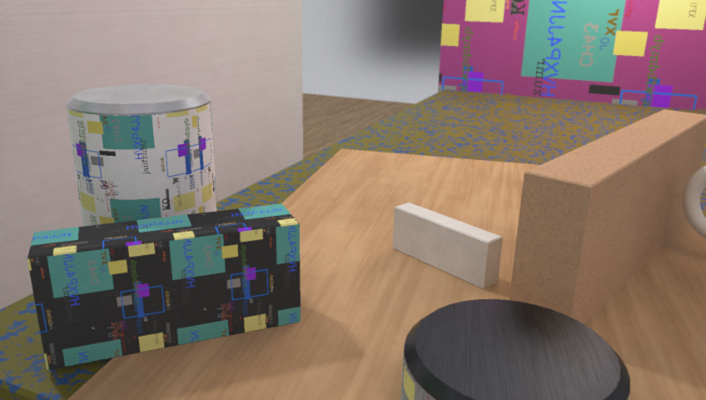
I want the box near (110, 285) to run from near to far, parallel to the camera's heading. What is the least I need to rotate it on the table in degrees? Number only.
67

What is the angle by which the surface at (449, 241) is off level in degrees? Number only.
90

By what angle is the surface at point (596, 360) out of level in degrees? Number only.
0

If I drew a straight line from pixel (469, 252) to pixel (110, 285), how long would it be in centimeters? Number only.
19.8

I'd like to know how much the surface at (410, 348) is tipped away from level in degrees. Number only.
45

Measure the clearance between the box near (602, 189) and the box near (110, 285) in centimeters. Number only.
11.0

